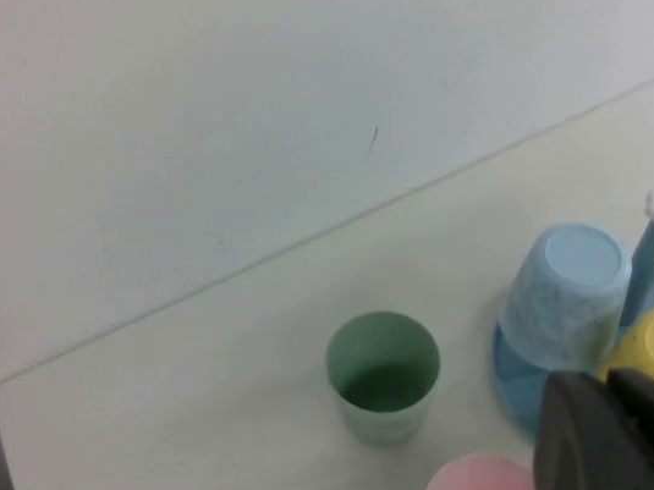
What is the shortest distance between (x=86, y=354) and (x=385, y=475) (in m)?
0.275

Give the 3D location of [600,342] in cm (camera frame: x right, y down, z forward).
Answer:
(17.9, 6.4, 49.2)

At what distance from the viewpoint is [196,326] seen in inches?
25.36

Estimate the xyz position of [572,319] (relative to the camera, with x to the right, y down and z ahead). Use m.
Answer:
(0.155, 0.047, 0.474)

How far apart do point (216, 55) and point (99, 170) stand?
0.115 m

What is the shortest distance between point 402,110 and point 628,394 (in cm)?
53.7

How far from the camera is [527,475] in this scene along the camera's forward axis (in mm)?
450

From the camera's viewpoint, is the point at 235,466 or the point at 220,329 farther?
the point at 220,329

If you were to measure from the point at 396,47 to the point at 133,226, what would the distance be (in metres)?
0.244

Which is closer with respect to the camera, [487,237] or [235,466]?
[235,466]

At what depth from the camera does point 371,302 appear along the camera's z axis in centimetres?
64.6

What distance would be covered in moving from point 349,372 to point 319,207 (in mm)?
168

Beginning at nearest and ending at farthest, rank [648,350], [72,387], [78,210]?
1. [648,350]
2. [78,210]
3. [72,387]

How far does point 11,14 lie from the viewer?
40.8 cm

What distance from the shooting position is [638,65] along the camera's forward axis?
29.33 inches

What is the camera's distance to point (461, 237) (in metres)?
0.682

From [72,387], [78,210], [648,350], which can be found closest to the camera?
[648,350]

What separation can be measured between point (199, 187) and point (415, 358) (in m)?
0.209

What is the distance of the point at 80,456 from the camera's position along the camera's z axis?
57.8 centimetres

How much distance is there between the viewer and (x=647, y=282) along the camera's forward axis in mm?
538

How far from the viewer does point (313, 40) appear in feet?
1.710

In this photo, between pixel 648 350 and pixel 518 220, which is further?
pixel 518 220

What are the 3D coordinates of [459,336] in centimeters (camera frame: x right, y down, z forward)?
(10.9, 7.6, 61.7)
